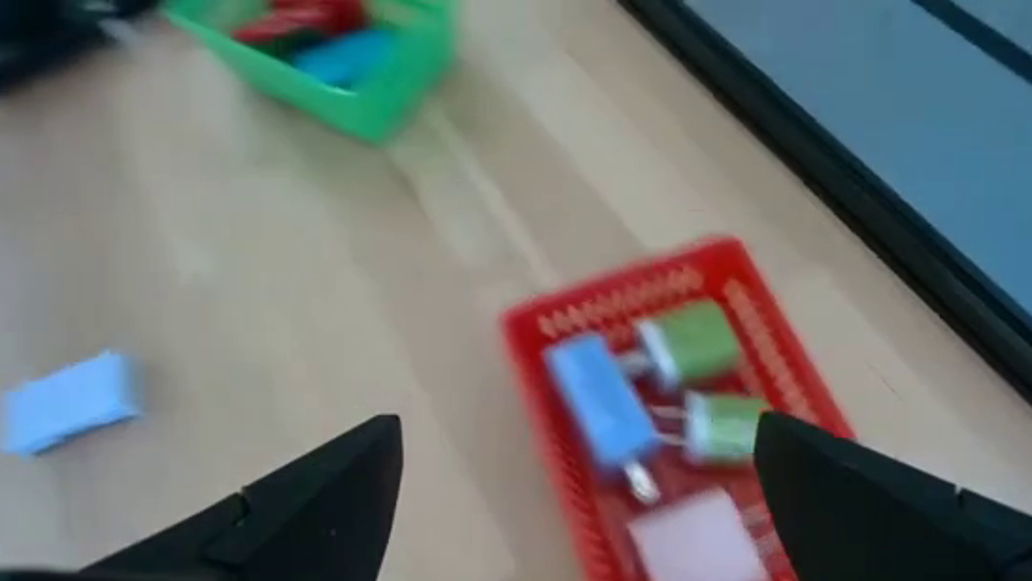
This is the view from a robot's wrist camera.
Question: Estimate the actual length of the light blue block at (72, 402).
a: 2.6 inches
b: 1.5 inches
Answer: a: 2.6 inches

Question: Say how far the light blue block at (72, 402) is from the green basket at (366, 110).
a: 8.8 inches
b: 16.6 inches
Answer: a: 8.8 inches

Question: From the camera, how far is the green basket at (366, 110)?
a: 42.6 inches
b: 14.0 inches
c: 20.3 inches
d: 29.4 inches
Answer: b: 14.0 inches

